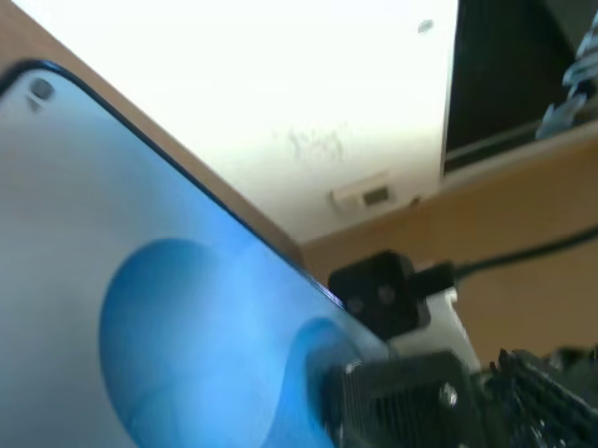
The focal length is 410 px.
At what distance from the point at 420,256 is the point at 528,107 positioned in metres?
0.375

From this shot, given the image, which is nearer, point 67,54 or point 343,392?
point 343,392

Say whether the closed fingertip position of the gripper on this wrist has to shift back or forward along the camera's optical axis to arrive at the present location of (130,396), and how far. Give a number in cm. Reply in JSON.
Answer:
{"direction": "back", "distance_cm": 2.2}

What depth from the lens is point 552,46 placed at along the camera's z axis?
0.607m

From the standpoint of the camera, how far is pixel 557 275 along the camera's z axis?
2.602ft

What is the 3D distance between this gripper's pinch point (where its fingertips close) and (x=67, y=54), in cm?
40.8

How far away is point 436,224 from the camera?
35.51 inches

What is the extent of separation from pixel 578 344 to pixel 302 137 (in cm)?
66.9

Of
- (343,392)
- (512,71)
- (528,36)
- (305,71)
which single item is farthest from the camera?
(512,71)

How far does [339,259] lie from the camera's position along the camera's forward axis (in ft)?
3.104

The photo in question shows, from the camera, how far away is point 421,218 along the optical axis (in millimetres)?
917

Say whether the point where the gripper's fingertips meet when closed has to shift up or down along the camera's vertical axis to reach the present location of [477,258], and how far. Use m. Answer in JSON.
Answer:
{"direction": "down", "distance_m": 0.041}

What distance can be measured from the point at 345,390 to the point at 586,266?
2.906 ft

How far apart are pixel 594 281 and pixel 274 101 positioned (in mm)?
731

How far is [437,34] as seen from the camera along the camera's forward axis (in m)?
0.476

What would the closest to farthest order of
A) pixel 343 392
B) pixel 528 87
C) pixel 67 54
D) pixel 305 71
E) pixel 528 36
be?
pixel 343 392 → pixel 67 54 → pixel 305 71 → pixel 528 36 → pixel 528 87

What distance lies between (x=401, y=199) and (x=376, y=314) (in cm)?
72.6

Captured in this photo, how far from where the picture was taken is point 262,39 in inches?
16.89

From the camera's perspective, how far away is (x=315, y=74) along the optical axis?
0.491 metres

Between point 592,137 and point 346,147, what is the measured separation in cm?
62.5

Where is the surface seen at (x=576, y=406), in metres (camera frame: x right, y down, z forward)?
(0.047, 0.031, 0.065)

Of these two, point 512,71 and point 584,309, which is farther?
point 584,309

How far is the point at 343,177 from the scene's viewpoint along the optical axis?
2.404ft

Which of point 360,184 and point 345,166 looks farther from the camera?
point 360,184

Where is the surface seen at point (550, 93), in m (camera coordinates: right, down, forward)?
(0.480, -0.249, 0.734)

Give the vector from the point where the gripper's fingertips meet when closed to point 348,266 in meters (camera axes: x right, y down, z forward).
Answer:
(0.020, -0.011, 0.124)

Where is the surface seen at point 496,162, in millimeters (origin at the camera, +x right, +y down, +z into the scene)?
(460, -144, 907)
